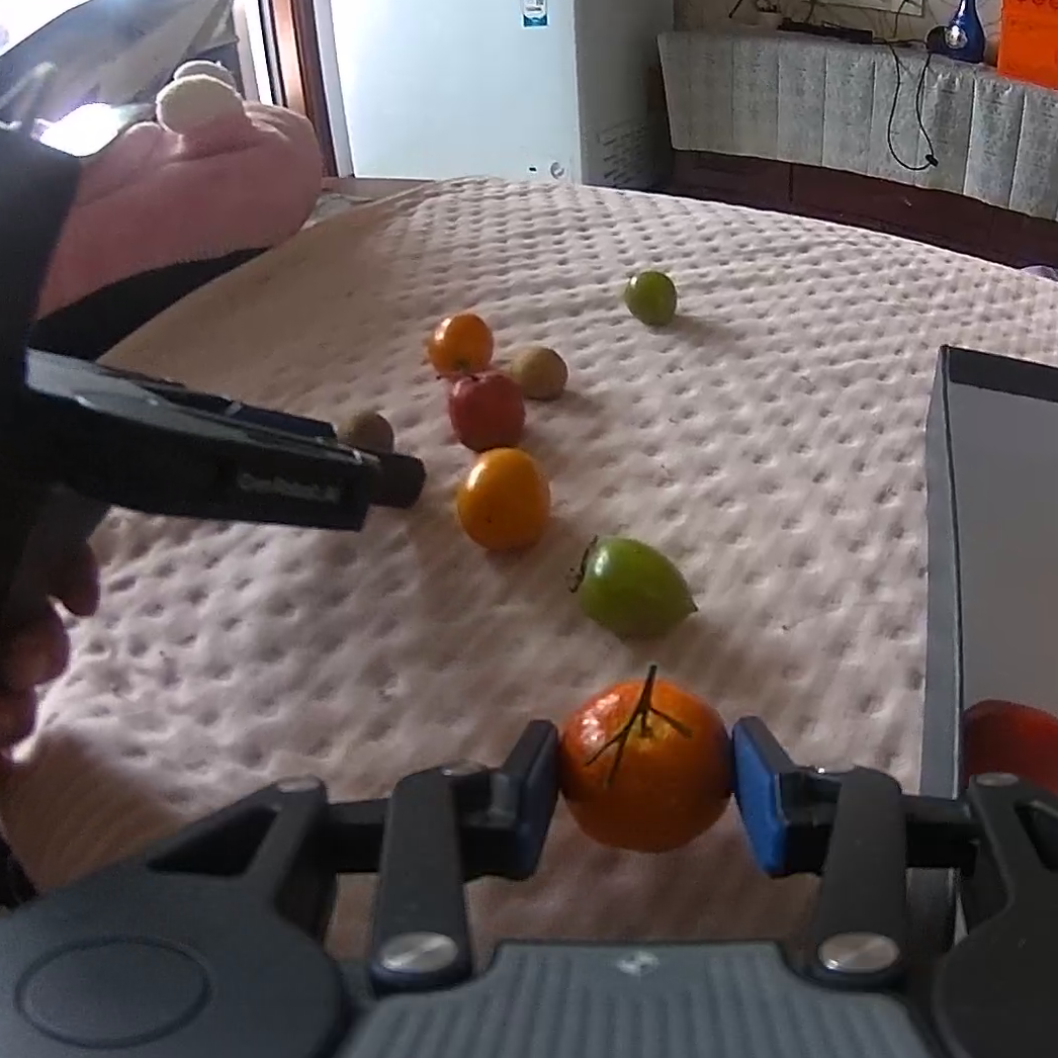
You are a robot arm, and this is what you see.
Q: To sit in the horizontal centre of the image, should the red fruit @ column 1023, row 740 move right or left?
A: Left
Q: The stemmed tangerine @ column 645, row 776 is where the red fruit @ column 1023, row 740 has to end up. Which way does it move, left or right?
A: Left
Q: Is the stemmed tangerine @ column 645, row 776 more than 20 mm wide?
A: Yes
